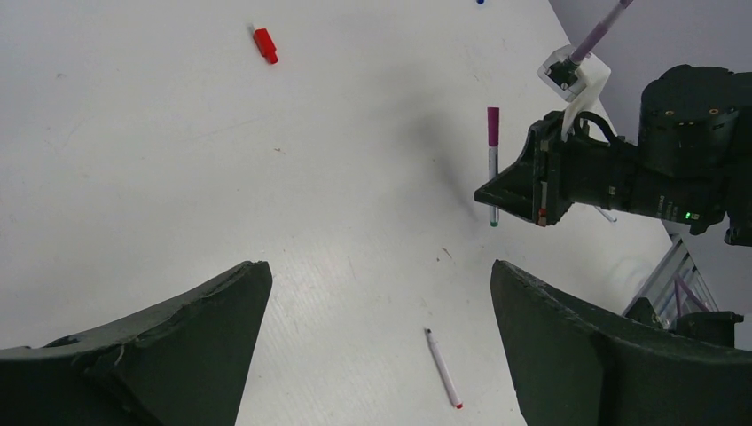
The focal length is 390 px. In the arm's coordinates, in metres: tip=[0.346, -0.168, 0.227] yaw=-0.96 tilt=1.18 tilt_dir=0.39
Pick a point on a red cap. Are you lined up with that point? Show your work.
Red cap: at (264, 44)
Where the gripper would land if it went straight down: (264, 291)
Error right in the picture ≈ -0.020 m
Error up in the picture ≈ 0.237 m
Picture right, in the arm's axes = (cos(yaw), sin(yaw)) = (cos(-0.96), sin(-0.96)) = (0.574, -0.819)
Picture up, in the arm's axes = (-sin(yaw), cos(yaw)) = (0.819, 0.574)
Move = error right × picture right + error up × picture up = -0.020 × (0.574, -0.819) + 0.237 × (0.819, 0.574) = (0.183, 0.152) m
Goal = tip + move = (0.346, -0.168) + (0.183, 0.152) = (0.529, -0.016) m
Length of the move = √(0.183² + 0.152²) = 0.238 m
Lined up (within 0.02 m)? 0.238 ≥ 0.02, so no
